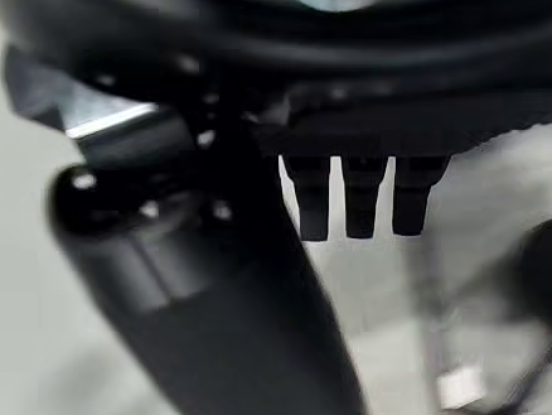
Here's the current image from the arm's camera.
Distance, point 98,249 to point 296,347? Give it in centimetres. 3.9
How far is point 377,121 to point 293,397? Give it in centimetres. 5.7
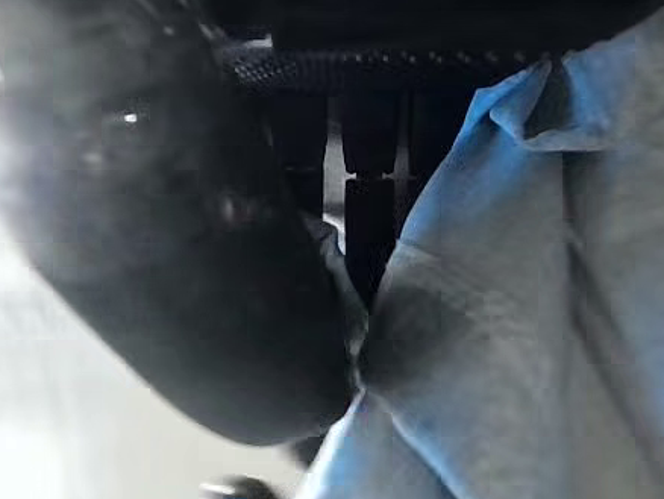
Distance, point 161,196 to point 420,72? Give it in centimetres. 3.9
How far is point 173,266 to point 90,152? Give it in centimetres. 1.7
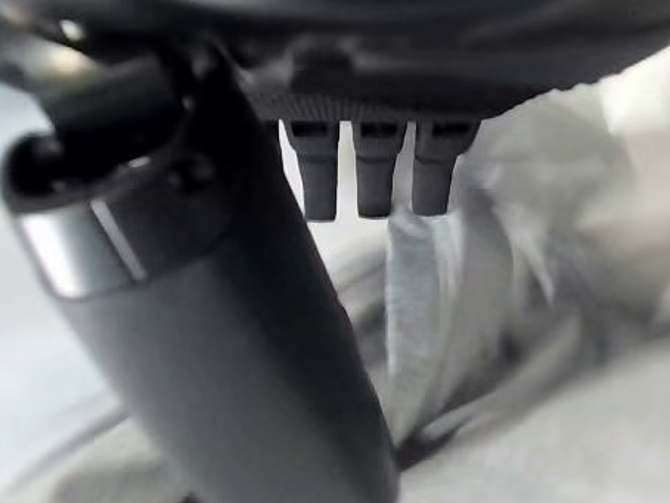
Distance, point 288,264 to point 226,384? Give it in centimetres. 2.2
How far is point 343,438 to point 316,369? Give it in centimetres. 2.0
